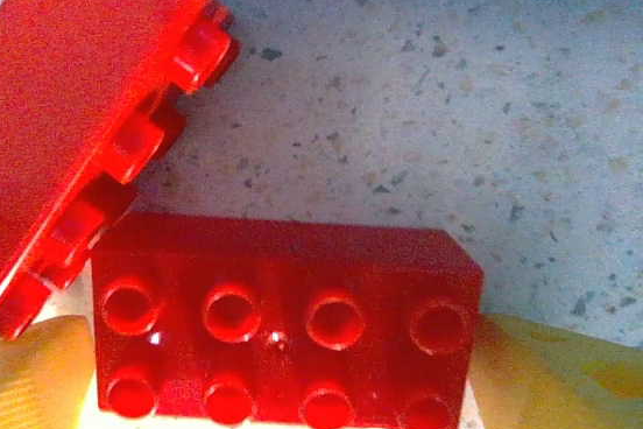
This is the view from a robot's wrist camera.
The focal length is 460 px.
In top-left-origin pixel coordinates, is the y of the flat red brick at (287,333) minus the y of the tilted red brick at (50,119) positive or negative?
Positive

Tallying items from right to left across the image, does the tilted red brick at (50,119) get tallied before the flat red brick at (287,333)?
No

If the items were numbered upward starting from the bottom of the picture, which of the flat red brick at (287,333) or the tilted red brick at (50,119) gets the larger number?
The tilted red brick

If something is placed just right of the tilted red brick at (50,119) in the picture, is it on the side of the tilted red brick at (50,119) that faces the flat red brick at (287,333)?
Yes

